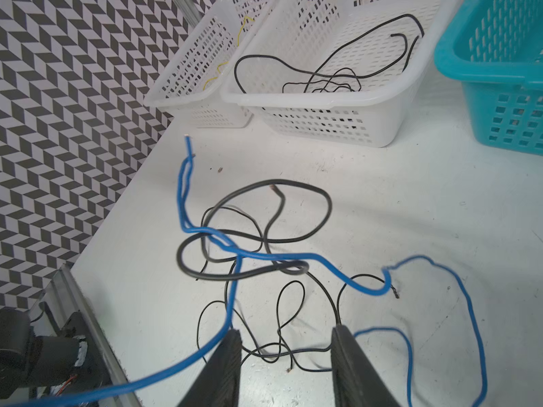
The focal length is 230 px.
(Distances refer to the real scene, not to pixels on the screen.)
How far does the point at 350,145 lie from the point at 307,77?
0.188 meters

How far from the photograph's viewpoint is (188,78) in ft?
1.919

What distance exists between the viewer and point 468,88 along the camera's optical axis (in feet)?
0.612

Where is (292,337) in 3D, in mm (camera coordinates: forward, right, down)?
(238, 23, 134)

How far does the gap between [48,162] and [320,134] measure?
0.632m

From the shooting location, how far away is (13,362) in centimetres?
29.1

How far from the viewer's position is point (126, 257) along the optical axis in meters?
0.482

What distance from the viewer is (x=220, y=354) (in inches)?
2.87

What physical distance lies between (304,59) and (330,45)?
0.073 meters

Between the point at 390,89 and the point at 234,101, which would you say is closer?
the point at 390,89

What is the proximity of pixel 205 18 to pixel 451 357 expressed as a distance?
0.755 meters

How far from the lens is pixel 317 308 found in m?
0.239

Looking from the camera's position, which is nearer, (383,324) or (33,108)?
(383,324)

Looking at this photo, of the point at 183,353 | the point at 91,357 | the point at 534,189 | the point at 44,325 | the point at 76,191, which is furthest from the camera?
the point at 76,191

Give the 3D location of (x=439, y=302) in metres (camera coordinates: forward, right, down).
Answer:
(0.189, 0.143, 0.079)

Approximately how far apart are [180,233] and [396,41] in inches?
19.20

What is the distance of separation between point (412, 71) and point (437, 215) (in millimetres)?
128

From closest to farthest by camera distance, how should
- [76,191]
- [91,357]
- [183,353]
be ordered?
[183,353], [91,357], [76,191]

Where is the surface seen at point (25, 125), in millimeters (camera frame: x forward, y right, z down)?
(508, -535, -159)

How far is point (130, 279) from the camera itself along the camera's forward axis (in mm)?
437

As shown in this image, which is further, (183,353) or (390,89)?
(183,353)

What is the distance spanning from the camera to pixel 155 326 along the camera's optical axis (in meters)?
0.350

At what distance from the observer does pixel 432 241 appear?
0.214 metres
